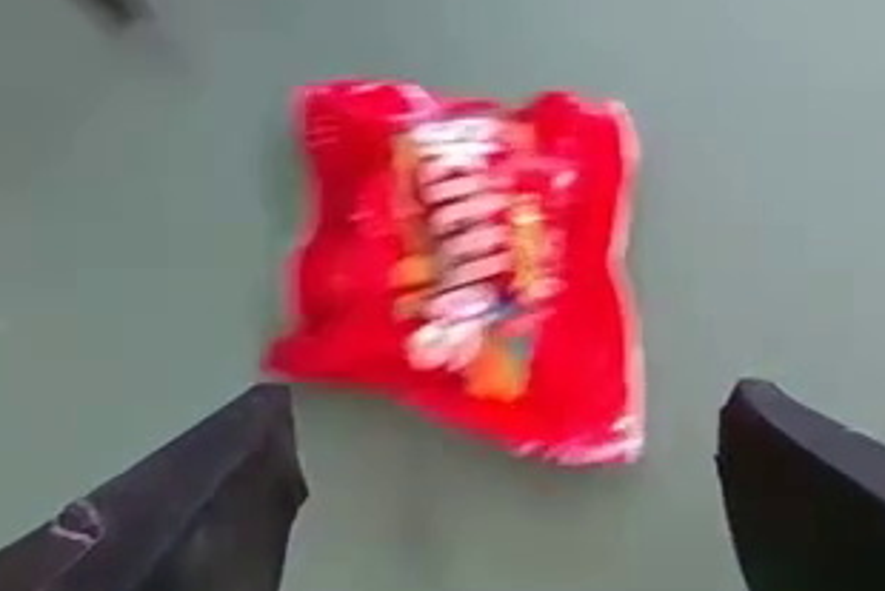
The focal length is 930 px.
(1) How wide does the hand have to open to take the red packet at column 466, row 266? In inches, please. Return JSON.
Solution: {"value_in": 2.5}
